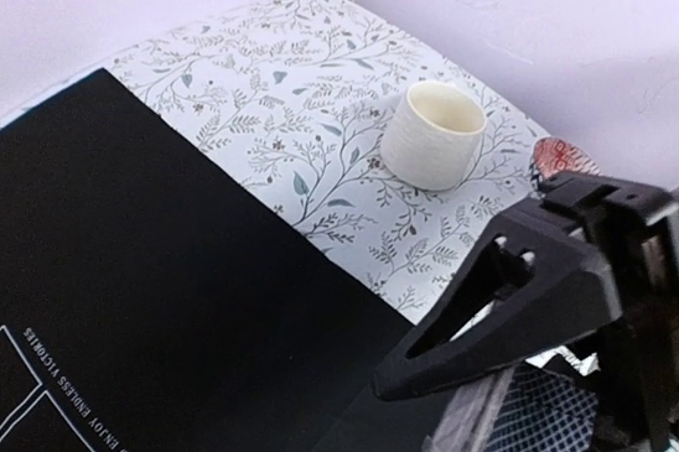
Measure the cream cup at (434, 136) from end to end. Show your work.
True size ≈ 9.8 cm
Endpoints: (392, 115), (476, 157)
Apparent size = √((476 − 392)² + (157 − 115)²) = 94 px
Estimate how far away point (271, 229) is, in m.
0.374
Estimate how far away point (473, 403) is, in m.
0.108
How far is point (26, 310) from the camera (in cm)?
26.5
